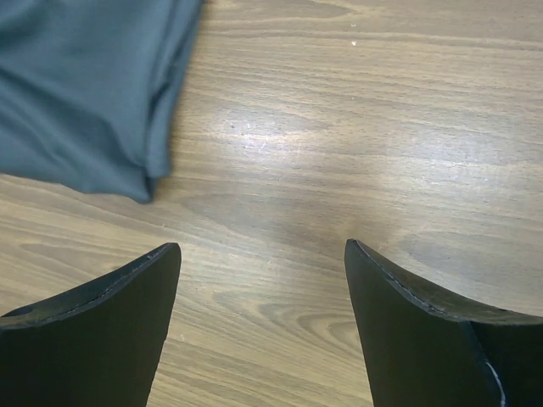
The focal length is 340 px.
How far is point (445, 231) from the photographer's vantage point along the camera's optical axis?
0.678 feet

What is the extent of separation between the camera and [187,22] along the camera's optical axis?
0.232 metres

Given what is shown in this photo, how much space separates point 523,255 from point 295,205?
0.140m

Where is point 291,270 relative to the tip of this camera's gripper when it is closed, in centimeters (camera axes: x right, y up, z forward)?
(1.8, -2.5, 8.5)

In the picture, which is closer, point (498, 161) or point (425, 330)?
point (425, 330)

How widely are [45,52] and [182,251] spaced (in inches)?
7.47

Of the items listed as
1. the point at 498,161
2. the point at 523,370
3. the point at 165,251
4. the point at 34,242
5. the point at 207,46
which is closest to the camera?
the point at 523,370

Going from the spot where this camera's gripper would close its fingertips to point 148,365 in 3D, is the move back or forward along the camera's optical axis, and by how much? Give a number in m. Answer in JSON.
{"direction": "back", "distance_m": 0.037}

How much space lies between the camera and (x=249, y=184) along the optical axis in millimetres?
236

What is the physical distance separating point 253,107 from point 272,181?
2.09 inches

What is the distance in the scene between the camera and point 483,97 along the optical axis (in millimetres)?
195

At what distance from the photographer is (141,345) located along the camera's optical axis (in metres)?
0.106

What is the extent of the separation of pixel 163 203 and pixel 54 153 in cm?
8.8

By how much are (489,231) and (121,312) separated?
0.669ft

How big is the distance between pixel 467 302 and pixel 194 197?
20.0 cm

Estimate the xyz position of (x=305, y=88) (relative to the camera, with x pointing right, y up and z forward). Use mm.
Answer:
(21, 77, 221)

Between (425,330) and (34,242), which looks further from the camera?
(34,242)

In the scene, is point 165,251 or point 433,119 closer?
point 165,251

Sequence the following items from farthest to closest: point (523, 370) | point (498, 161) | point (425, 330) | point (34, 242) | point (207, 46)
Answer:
1. point (34, 242)
2. point (207, 46)
3. point (498, 161)
4. point (425, 330)
5. point (523, 370)

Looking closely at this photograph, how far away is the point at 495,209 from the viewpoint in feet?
0.651

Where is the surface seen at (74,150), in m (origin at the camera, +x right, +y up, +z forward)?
(-0.143, 0.040, 0.240)

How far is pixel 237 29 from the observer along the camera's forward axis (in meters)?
0.229

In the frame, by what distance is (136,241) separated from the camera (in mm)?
264

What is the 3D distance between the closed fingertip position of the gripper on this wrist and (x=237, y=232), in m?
0.095

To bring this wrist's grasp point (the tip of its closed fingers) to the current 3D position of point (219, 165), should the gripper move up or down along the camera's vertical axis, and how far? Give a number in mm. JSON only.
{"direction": "up", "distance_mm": 48}

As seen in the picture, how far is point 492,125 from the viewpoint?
0.640 feet

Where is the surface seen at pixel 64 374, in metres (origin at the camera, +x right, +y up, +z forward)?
(-0.043, -0.035, 0.068)
